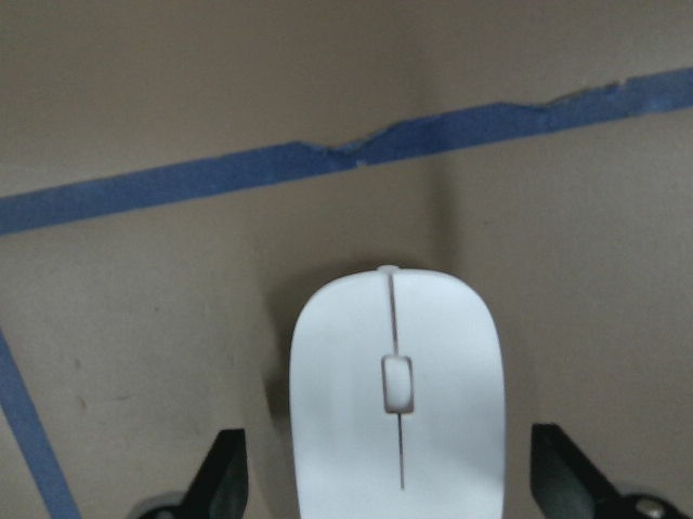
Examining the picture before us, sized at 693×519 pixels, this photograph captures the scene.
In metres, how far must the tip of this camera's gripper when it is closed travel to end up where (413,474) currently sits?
0.02

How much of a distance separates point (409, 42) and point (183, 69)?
0.06m

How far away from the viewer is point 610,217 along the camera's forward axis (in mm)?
140

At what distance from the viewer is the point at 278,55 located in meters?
0.13

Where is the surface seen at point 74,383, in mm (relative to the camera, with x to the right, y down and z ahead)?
(-85, 39, 153)

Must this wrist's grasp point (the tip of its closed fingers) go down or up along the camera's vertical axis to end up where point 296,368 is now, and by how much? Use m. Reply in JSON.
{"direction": "up", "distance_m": 0.030}

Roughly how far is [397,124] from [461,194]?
0.085ft

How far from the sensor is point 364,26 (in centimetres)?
12.5

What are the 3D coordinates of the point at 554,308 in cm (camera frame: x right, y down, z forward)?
(6.0, 1.6, 14.8)

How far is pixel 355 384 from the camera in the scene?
131 millimetres

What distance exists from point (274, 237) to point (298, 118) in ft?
0.11

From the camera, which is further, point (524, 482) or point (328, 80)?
point (524, 482)

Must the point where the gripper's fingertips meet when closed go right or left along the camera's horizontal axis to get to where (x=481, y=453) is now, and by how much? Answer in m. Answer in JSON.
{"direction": "right", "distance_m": 0.024}

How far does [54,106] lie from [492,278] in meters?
0.13

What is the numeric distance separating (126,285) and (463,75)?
110mm

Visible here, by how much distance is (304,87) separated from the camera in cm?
12.9

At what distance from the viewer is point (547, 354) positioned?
6.01 inches

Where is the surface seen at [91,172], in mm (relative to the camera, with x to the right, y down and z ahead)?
(-70, -22, 134)

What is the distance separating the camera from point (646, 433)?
0.531 feet

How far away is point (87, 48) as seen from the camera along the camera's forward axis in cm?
12.5

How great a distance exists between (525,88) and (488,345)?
6.8 centimetres

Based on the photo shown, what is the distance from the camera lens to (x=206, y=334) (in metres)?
0.15

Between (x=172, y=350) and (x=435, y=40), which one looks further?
(x=172, y=350)

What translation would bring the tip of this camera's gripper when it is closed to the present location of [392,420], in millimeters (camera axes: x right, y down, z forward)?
(0, -17, -27)

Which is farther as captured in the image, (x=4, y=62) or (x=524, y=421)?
(x=524, y=421)
